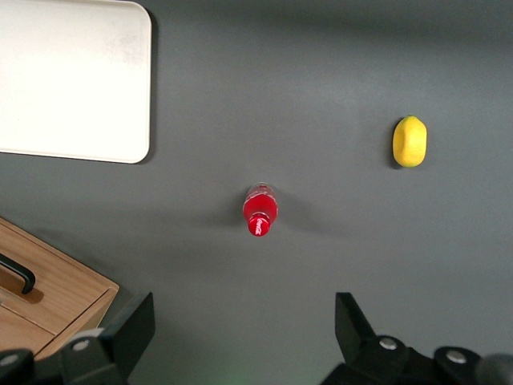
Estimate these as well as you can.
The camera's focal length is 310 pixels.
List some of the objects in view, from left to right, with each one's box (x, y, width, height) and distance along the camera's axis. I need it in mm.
- white tray: [0, 0, 151, 163]; 541 mm
- wooden drawer box: [0, 218, 119, 141]; 516 mm
- red bottle: [243, 183, 35, 54]; 429 mm
- yellow lemon: [393, 116, 34, 52]; 501 mm

